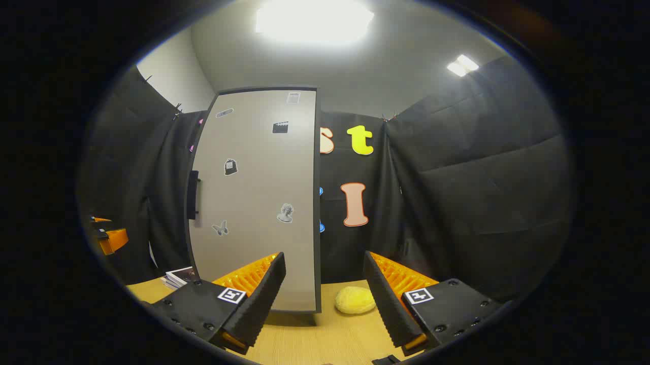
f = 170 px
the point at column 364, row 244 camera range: 41 in
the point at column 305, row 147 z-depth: 17 in
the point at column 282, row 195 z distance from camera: 16 in
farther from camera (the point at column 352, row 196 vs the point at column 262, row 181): The point at column 352, row 196
